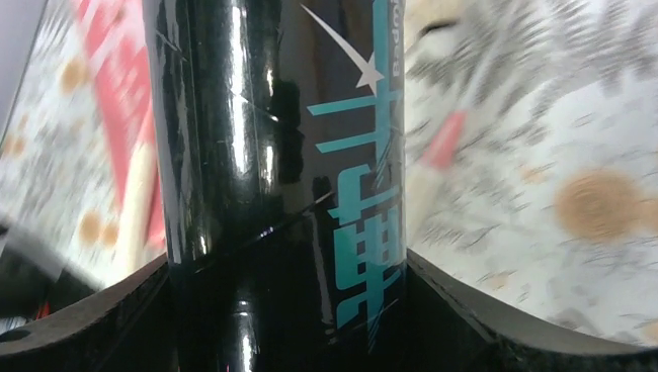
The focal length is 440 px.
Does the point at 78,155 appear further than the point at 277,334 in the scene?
Yes

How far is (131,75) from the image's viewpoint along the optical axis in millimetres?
481

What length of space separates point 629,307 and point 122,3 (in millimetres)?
569

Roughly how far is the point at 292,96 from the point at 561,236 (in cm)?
26.0

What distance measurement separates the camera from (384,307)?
0.11 meters

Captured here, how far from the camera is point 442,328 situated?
91 millimetres

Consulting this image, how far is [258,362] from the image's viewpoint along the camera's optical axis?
9.6 cm

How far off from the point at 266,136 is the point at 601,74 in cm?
28.7

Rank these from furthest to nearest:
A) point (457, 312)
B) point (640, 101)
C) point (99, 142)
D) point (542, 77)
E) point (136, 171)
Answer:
point (99, 142) → point (136, 171) → point (542, 77) → point (640, 101) → point (457, 312)

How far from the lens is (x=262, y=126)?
0.304 feet

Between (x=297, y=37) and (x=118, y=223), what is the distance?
0.46 m

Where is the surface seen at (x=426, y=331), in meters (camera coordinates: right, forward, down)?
(0.022, 0.101, 0.033)

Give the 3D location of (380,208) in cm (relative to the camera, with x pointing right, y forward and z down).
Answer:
(1.2, 10.4, 0.5)

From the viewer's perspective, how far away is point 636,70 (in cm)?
29.1

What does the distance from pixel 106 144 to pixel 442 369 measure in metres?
0.52

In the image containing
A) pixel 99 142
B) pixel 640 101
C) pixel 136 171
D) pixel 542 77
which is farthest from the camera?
pixel 99 142

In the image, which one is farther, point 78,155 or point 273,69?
point 78,155

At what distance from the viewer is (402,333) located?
4.36 inches

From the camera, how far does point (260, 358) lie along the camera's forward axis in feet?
0.31

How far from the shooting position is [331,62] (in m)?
0.09

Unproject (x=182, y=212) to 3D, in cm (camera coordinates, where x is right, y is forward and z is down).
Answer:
(-3.4, 10.0, 0.6)

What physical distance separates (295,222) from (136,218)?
425 millimetres

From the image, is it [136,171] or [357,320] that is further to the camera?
[136,171]
